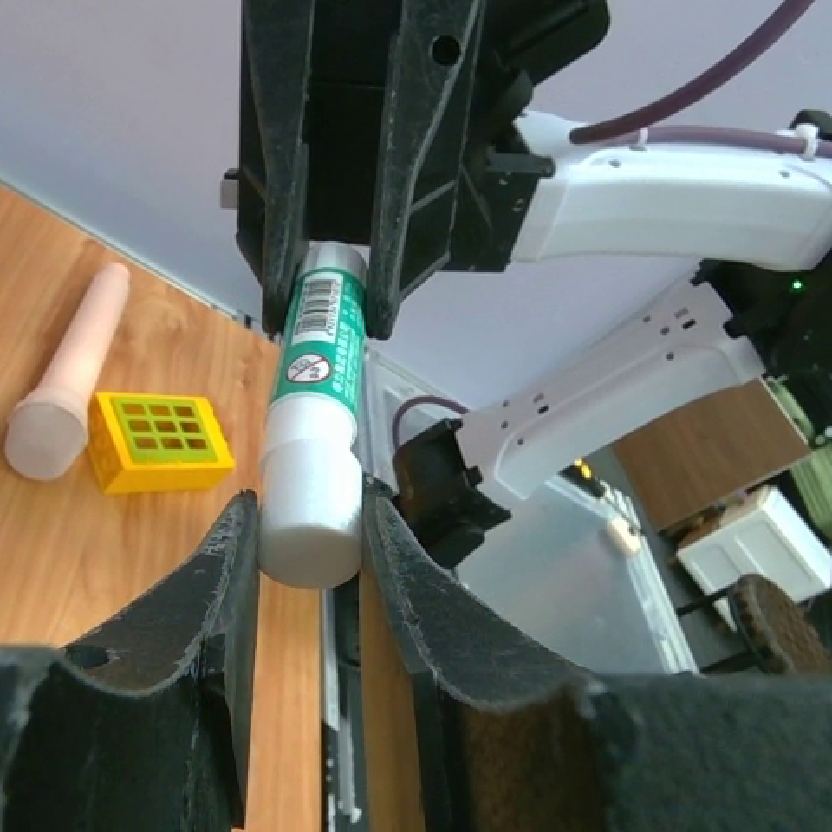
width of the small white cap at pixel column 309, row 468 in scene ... 1.7 centimeters
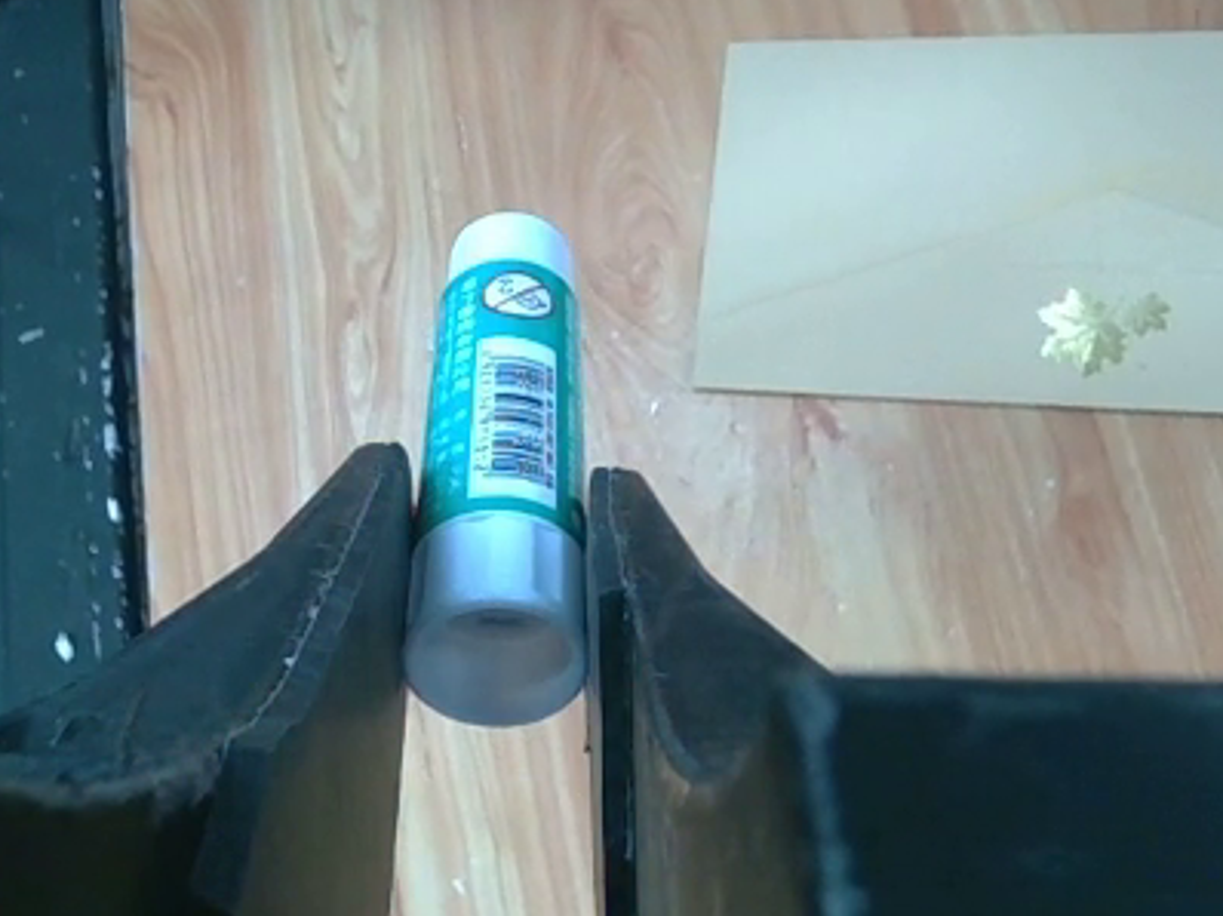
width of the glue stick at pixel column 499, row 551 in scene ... 1.7 centimeters
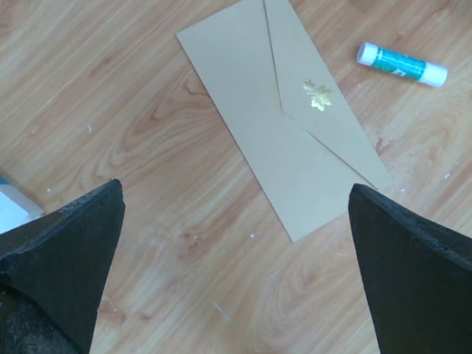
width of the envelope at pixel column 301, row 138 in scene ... 10.9 centimeters
